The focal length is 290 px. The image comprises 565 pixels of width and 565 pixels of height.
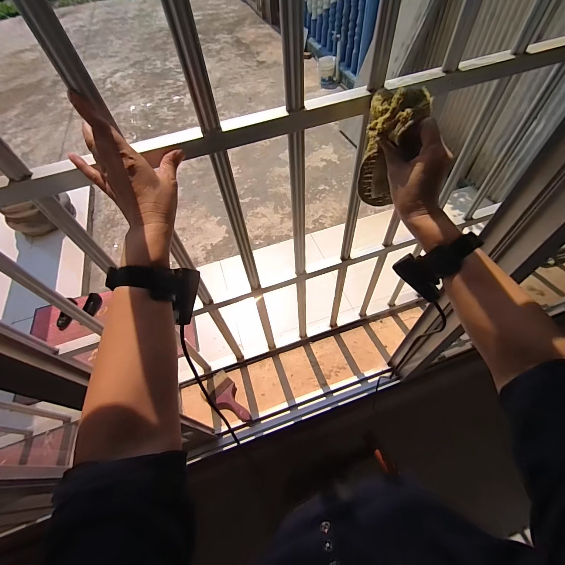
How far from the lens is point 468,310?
1.079 feet

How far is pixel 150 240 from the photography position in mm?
298

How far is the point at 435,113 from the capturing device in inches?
17.74

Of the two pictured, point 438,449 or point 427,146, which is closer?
point 427,146

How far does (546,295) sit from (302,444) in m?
1.082

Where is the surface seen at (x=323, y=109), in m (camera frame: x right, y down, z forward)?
(0.056, -0.236, 0.389)

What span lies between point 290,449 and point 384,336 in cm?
54.3

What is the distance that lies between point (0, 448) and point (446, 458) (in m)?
1.520

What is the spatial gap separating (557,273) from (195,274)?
1.370 metres

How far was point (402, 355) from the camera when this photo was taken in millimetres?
836

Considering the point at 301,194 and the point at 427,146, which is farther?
the point at 301,194

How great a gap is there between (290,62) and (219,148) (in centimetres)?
12.8

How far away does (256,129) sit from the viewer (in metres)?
0.382

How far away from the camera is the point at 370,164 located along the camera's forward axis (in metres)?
0.420

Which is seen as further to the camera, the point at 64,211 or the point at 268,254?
the point at 268,254

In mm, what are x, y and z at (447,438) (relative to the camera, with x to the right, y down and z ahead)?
(605, 572, 1046)

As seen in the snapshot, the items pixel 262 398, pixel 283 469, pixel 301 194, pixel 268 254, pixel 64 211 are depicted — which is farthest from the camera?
pixel 268 254

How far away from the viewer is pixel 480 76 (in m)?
0.430

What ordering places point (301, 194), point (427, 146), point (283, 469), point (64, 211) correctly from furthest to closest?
1. point (283, 469)
2. point (301, 194)
3. point (64, 211)
4. point (427, 146)

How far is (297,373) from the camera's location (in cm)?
95.9

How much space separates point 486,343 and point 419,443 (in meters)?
1.007

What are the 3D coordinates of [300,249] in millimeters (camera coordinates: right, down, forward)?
(39, -72, 613)

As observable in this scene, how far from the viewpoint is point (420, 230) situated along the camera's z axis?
0.354 metres
